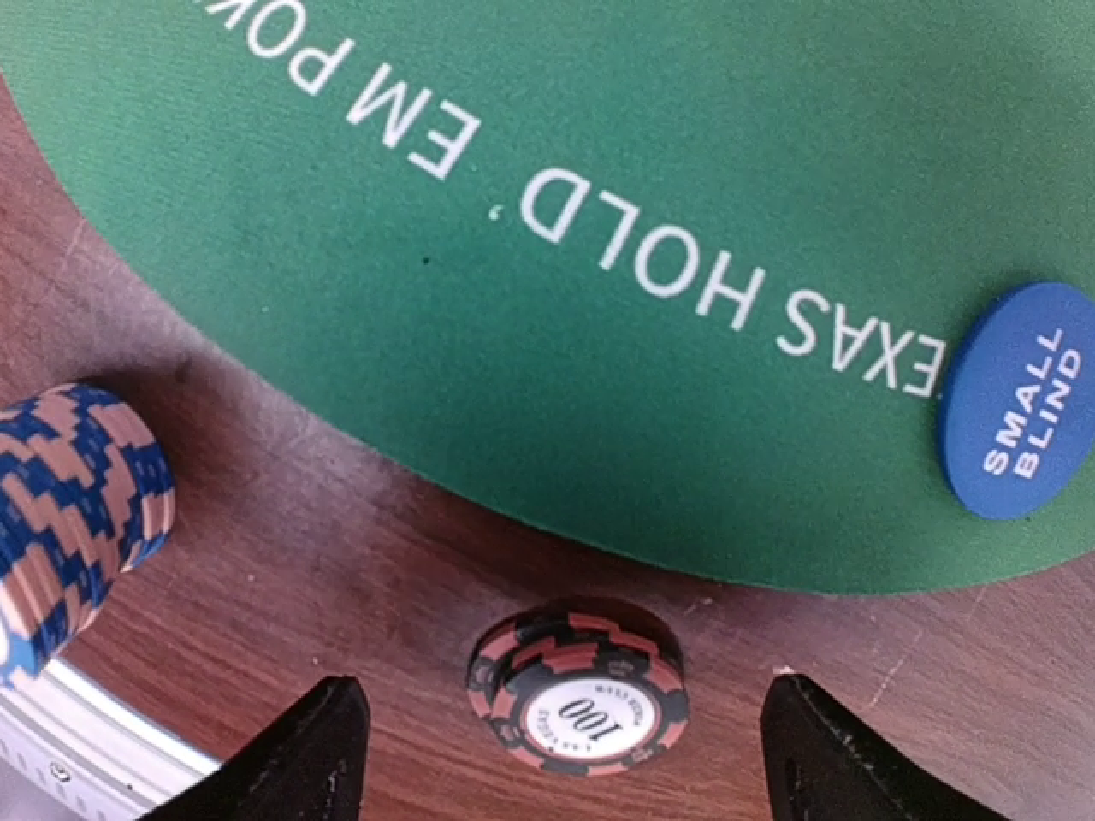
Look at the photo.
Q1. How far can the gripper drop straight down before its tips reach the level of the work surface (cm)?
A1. 1.8 cm

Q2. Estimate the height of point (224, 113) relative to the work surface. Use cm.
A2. 0.0 cm

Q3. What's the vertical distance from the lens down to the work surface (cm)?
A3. 8.7 cm

